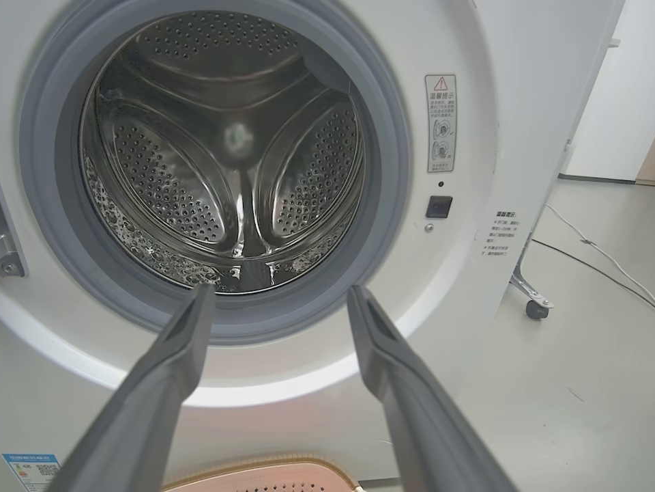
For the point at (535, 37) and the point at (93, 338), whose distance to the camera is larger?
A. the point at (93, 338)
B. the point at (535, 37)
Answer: A
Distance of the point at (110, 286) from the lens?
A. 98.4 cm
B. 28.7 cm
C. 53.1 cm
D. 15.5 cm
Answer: B
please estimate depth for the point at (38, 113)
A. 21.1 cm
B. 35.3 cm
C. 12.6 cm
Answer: A
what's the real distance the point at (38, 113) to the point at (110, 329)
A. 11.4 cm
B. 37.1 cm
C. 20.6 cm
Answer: C
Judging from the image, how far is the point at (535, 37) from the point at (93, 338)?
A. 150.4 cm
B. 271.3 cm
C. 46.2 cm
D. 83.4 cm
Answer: C
